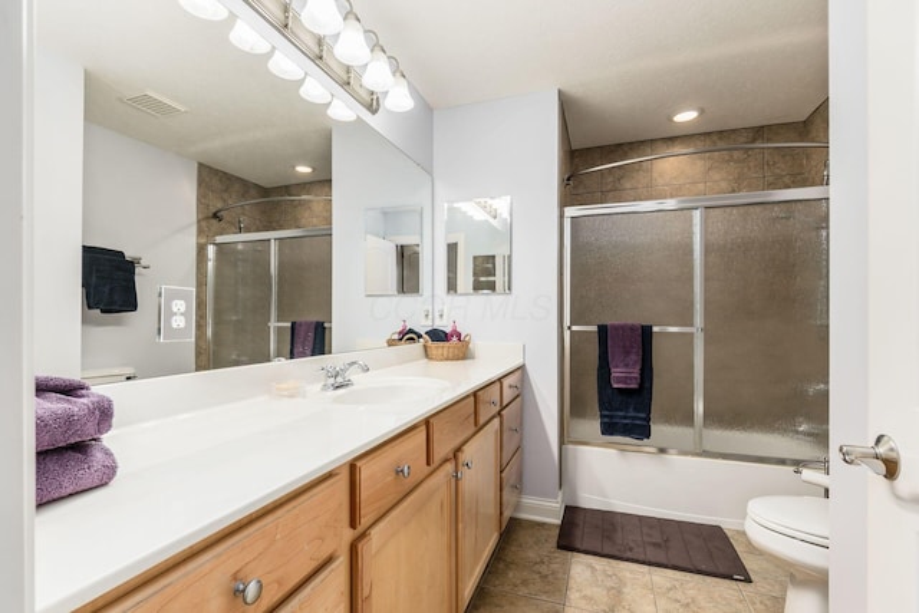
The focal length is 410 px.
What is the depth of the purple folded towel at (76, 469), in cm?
57.5
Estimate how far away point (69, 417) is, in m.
0.59
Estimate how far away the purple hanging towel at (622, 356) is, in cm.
239.5
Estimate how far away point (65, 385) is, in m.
0.63
